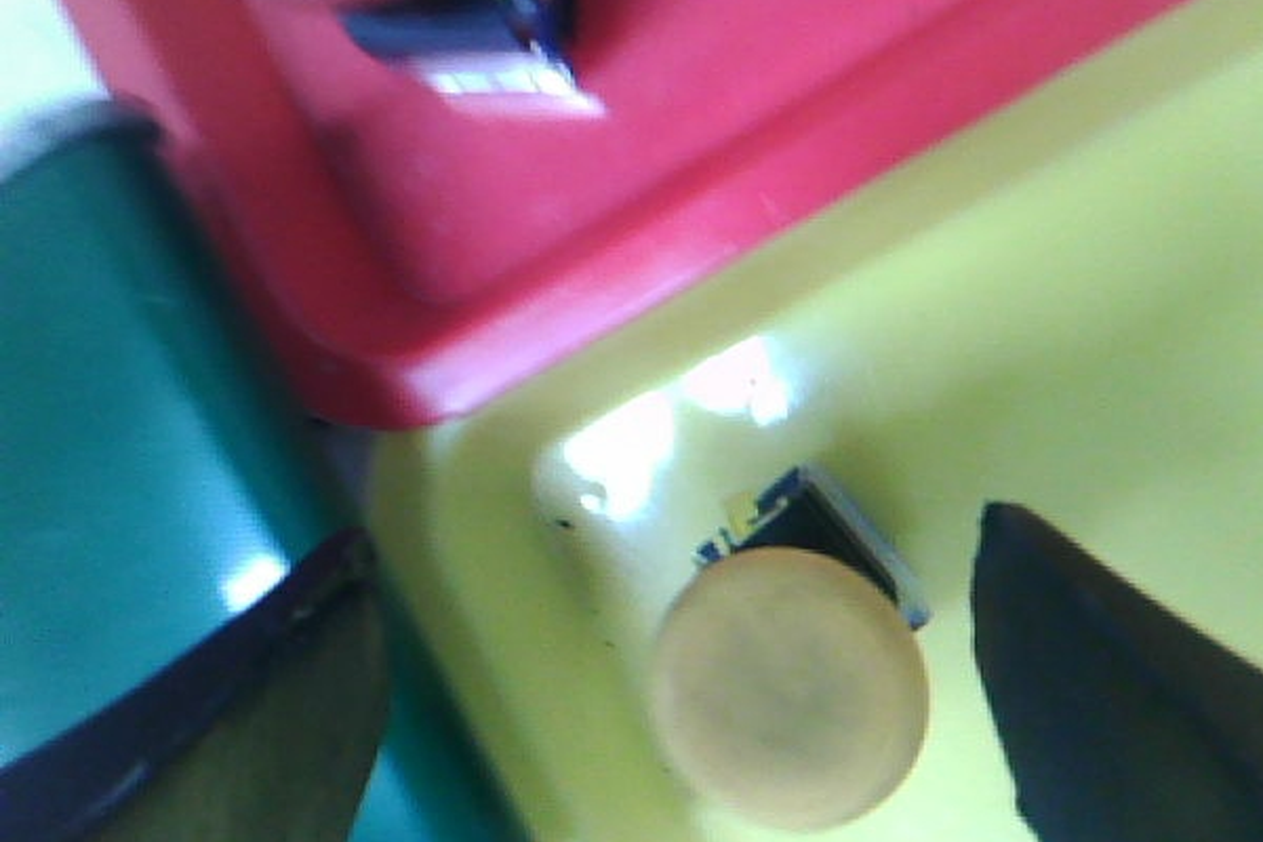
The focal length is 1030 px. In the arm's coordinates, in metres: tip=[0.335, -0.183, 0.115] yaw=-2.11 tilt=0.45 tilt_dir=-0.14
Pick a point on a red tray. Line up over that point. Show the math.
Red tray: at (811, 5)
Going straight down, the gripper lands at: (728, 558)
Offset right in the image: about 0.010 m
Offset up in the image: about 0.099 m
Image right, in the arm's axes = (cos(yaw), sin(yaw)) = (cos(-2.11), sin(-2.11)) = (-0.513, -0.858)
Image up, in the arm's axes = (-sin(yaw), cos(yaw)) = (0.858, -0.513)
Move = offset right * image right + offset up * image up = 0.010 * (-0.513, -0.858) + 0.099 * (0.858, -0.513) = (0.080, -0.059) m
New position = tip + move = (0.335, -0.183) + (0.080, -0.059) = (0.415, -0.242) m
Length of the move = sqrt(0.080^2 + (-0.059)^2) = 0.099 m
Lined up before moving (within 0.02 m)? 0.099 >= 0.02, so no
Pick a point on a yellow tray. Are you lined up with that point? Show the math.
Yellow tray: at (1078, 314)
Going straight down, the gripper lands at: (728, 558)
Offset right in the image: about 0.060 m
Offset up in the image: about 0.036 m
Image right, in the arm's axes = (cos(yaw), sin(yaw)) = (cos(-2.11), sin(-2.11)) = (-0.513, -0.858)
Image up, in the arm's axes = (-sin(yaw), cos(yaw)) = (0.858, -0.513)
Move = offset right * image right + offset up * image up = 0.060 * (-0.513, -0.858) + 0.036 * (0.858, -0.513) = (0.000, -0.070) m
New position = tip + move = (0.335, -0.183) + (0.000, -0.070) = (0.335, -0.253) m
Length of the move = sqrt(0.000^2 + (-0.070)^2) = 0.070 m
Lined up (within 0.02 m)? 0.070 >= 0.02, so no
